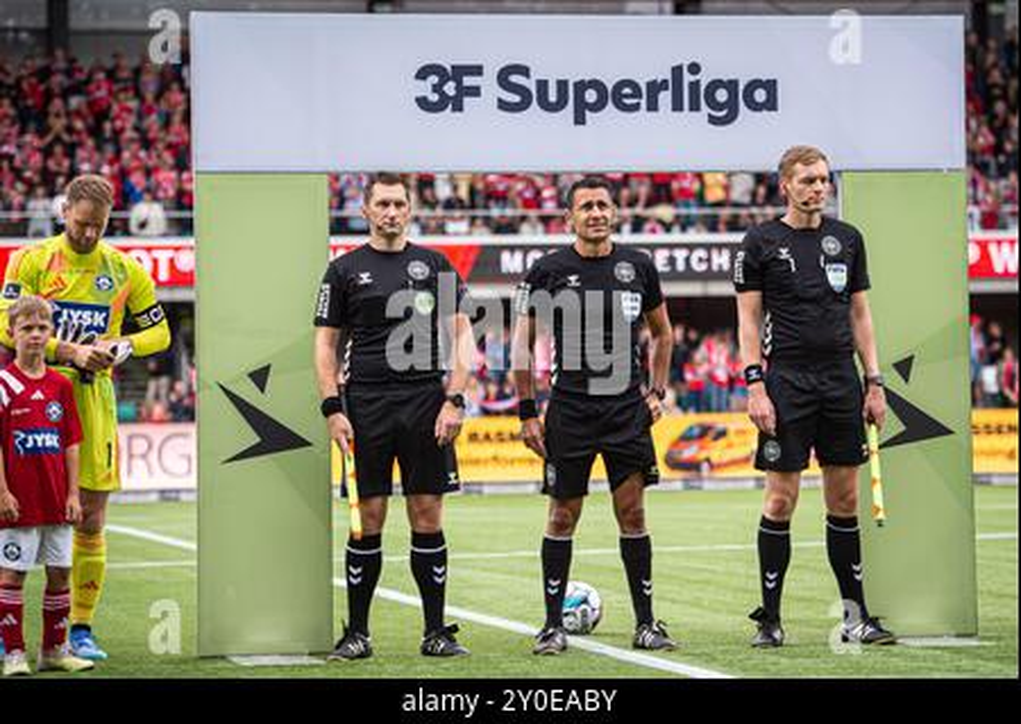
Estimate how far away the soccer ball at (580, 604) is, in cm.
1038.3
